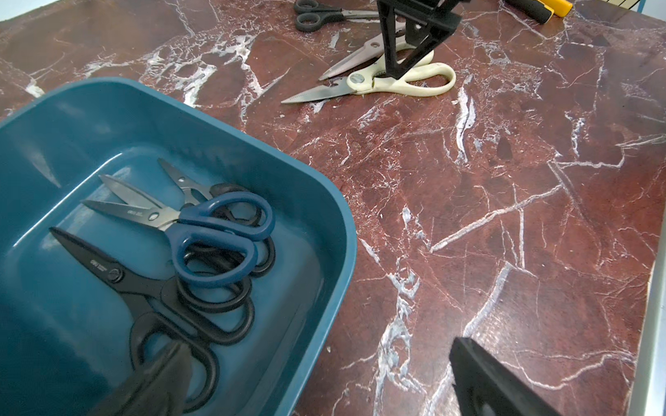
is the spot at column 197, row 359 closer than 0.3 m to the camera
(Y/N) Y
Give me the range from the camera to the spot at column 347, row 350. Maybe 0.185 m.
